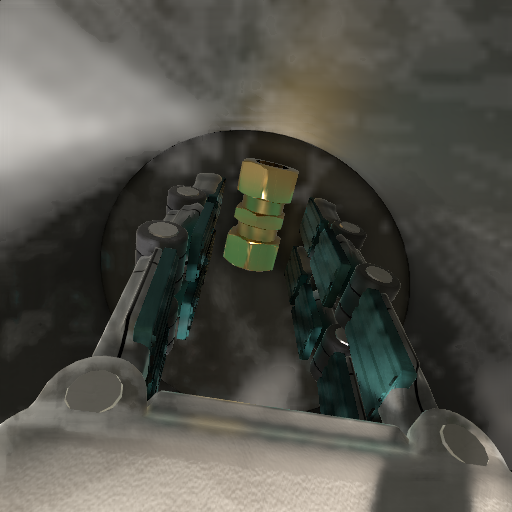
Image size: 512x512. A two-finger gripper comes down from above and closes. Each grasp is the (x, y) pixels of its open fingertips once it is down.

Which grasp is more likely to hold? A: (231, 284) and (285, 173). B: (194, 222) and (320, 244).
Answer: B

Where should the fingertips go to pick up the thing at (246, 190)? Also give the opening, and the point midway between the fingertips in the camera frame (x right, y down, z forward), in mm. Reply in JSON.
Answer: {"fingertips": [[212, 217], [302, 239]], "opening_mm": 51, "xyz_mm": [1, -15, 174]}

